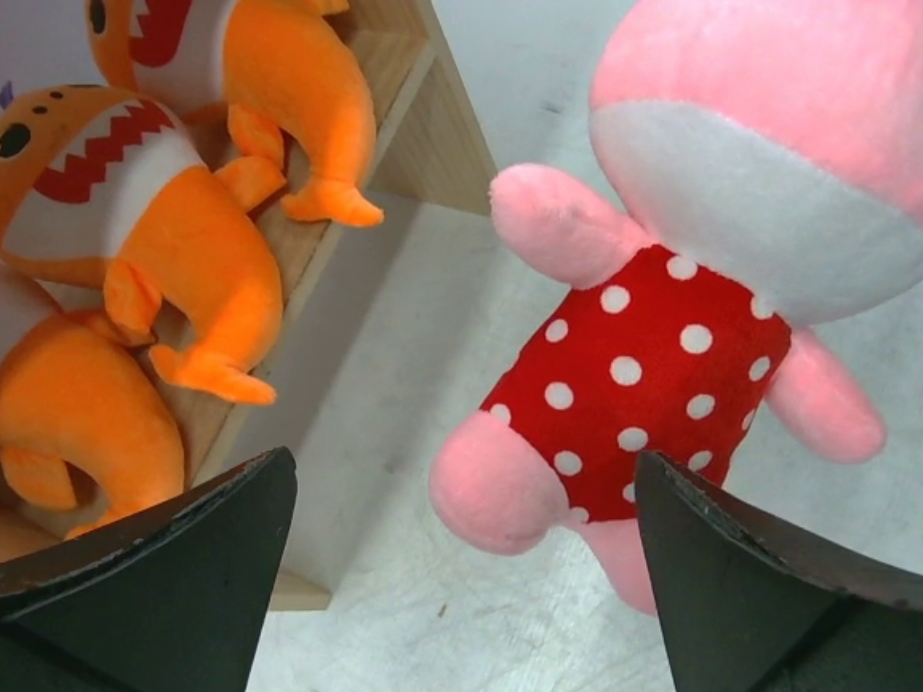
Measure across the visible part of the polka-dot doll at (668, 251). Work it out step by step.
Real size ≈ 10.3 cm
Edges: (493, 189), (847, 315)
Size in pixels = sqrt((847 - 493)^2 + (315 - 189)^2) = 376 px
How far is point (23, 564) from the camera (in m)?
0.08
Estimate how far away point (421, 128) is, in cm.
50.4
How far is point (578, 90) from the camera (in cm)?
62.3
